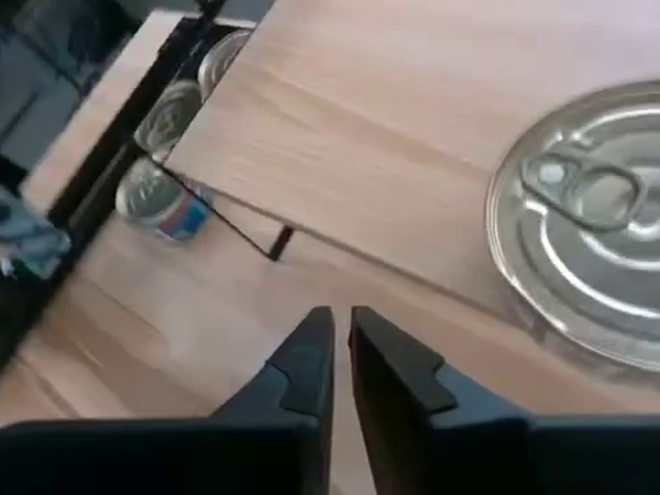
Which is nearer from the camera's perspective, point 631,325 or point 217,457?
point 217,457

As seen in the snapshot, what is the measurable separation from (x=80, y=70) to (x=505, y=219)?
275.5 cm

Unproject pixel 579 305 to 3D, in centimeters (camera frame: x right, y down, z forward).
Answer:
(8.4, 2.0, 15.5)

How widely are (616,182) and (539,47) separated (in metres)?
0.07

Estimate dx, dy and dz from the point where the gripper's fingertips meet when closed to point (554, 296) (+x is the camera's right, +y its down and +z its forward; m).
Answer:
(0.074, -0.002, 0.050)

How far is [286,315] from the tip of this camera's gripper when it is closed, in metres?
0.26

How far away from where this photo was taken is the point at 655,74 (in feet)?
0.59

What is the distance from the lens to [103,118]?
55.5 cm

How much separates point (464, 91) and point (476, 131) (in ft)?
0.08

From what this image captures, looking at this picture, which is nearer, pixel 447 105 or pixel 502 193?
pixel 502 193

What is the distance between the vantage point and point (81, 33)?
2.43 m

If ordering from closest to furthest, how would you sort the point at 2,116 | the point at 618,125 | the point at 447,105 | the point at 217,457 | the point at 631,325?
the point at 217,457 → the point at 631,325 → the point at 618,125 → the point at 447,105 → the point at 2,116

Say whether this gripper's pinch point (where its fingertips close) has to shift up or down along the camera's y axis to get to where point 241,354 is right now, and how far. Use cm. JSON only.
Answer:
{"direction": "down", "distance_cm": 6.8}

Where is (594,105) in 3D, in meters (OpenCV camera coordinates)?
(0.101, -0.055, 0.176)

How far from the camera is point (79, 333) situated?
0.43 m

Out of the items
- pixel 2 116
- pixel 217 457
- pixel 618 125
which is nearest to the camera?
pixel 217 457

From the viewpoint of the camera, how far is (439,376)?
70 mm

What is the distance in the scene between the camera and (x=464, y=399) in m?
0.06

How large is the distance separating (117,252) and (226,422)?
47.2 centimetres

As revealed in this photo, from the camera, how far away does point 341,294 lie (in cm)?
35.0

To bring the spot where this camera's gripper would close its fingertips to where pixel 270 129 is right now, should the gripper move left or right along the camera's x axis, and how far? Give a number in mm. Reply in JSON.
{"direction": "left", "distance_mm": 36}

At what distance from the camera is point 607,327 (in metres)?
0.15

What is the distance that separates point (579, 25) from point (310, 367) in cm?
20.6

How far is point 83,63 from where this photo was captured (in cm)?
237.0

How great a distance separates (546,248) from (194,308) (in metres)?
0.31

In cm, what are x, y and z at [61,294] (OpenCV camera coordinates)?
(-28.9, 5.1, 45.8)

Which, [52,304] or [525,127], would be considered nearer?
[525,127]
